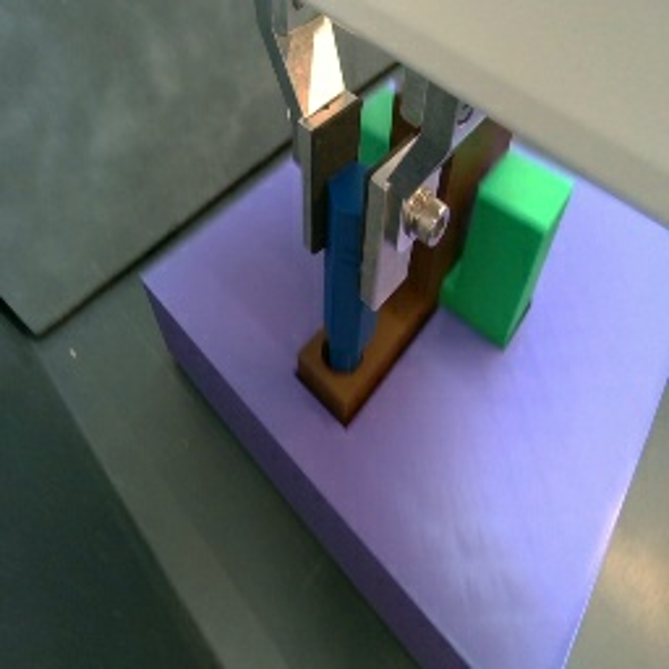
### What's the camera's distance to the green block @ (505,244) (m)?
0.171

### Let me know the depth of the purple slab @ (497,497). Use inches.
6.4

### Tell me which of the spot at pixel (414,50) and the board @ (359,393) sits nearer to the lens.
spot at pixel (414,50)

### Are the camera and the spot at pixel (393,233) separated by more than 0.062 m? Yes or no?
Yes

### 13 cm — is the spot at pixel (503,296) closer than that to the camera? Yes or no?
No

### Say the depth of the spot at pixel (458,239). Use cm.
19.4

